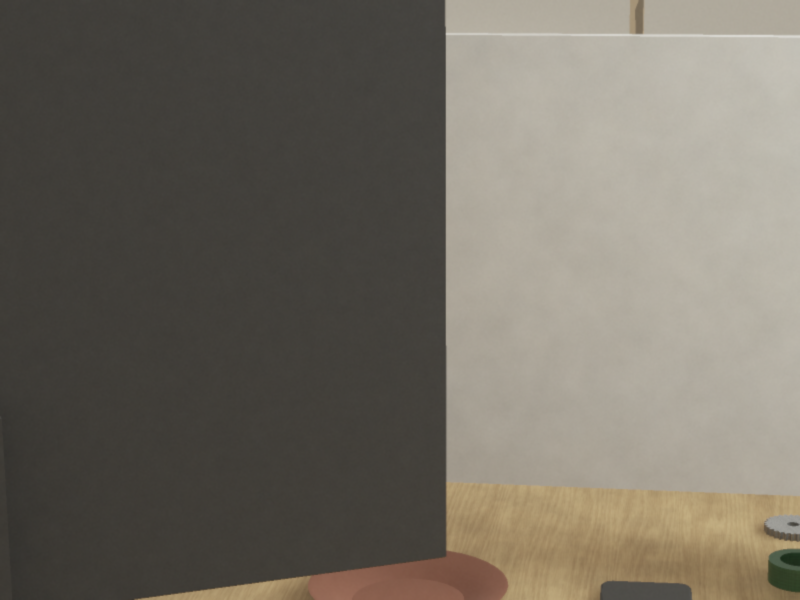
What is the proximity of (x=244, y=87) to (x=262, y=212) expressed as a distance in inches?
2.98

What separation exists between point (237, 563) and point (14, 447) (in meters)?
0.160

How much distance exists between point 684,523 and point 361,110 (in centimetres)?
71.0

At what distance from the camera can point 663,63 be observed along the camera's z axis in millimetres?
2014

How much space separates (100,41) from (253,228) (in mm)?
144

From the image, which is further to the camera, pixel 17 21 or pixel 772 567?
pixel 772 567

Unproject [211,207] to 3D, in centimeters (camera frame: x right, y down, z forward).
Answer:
(-11.1, -5.5, 114.5)

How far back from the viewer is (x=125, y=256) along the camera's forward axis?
113.4 centimetres

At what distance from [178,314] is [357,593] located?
1.598 ft

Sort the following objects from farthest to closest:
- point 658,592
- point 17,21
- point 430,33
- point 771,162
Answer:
1. point 771,162
2. point 658,592
3. point 430,33
4. point 17,21

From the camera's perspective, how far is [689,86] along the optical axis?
2016mm

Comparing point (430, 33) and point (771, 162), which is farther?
point (771, 162)

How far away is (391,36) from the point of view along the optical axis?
1.160m

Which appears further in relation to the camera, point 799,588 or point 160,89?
point 799,588

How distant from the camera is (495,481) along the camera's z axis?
7.042 feet

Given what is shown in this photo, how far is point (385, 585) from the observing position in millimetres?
1588

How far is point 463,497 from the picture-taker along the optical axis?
5.936 ft

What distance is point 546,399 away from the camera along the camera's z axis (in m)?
2.116

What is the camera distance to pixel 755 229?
80.34 inches

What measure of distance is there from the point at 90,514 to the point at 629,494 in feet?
2.516

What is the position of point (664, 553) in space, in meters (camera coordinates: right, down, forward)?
(0.227, 0.217, 1.665)

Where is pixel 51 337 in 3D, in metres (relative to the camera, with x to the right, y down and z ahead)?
(-0.203, 0.022, 1.130)

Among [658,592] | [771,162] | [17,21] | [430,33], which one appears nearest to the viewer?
[17,21]
